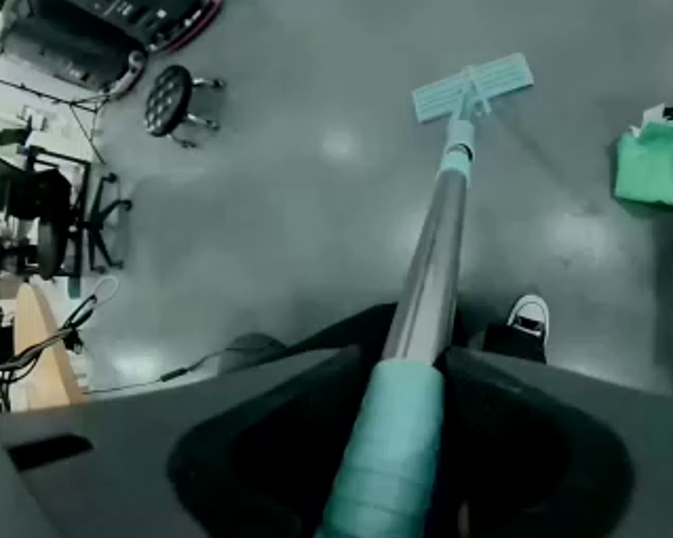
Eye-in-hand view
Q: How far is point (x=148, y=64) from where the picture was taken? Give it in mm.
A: The depth is 1858 mm.
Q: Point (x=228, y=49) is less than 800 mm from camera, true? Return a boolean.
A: false
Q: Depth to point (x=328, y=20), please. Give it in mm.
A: 1025 mm from the camera.
